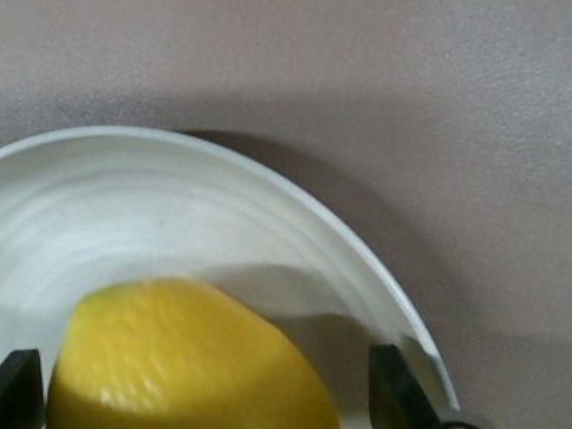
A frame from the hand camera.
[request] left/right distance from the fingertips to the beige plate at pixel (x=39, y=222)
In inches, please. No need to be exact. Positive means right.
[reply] -2
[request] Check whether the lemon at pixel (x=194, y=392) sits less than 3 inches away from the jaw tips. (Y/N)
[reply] Y
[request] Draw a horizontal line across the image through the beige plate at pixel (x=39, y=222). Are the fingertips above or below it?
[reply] below
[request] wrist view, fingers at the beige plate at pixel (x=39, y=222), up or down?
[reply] up
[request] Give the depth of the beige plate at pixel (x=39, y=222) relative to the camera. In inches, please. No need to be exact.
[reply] 7
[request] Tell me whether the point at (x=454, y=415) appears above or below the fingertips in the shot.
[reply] below
